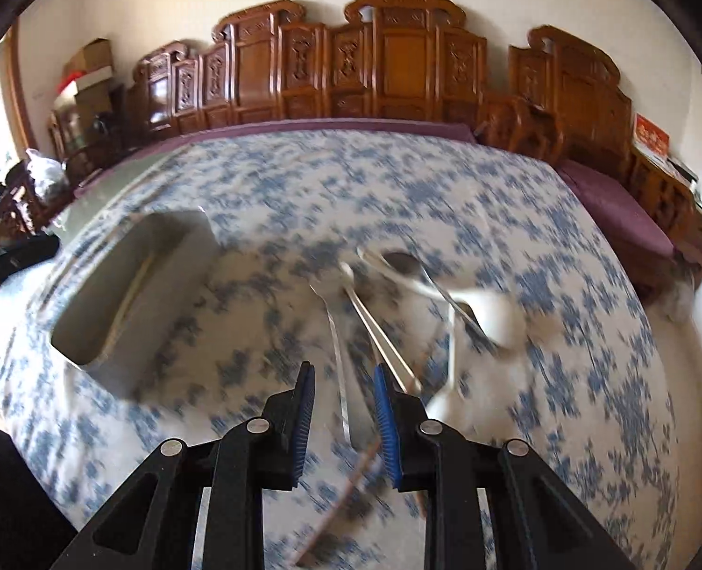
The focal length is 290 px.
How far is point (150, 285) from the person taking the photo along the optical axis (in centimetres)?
19.9

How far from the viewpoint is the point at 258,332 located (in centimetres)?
23.1

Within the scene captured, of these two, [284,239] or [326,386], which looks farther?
[284,239]

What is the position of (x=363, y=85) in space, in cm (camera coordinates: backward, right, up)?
(-103.0, 6.0, 87.0)

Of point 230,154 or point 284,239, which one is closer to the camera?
point 284,239

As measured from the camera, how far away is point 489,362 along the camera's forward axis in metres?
0.20

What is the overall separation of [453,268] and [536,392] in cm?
14.6

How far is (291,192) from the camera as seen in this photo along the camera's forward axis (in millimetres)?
397

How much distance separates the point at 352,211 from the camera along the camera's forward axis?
0.35m

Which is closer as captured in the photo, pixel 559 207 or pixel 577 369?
pixel 577 369

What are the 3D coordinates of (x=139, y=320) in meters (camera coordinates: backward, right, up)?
(-0.187, -0.172, -0.026)

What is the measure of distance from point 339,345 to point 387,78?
1222mm

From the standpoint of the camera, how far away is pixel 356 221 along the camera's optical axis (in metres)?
0.34

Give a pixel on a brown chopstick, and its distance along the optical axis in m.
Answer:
[350,483], 0.148 m

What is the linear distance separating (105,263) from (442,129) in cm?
112.9

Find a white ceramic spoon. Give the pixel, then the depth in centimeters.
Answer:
(495, 318), 21.1 centimeters

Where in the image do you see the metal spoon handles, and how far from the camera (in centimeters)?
[378,341], 21.5 centimeters

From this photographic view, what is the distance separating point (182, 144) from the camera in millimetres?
1116

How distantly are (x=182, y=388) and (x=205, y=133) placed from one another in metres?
1.47

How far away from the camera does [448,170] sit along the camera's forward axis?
17.58 inches
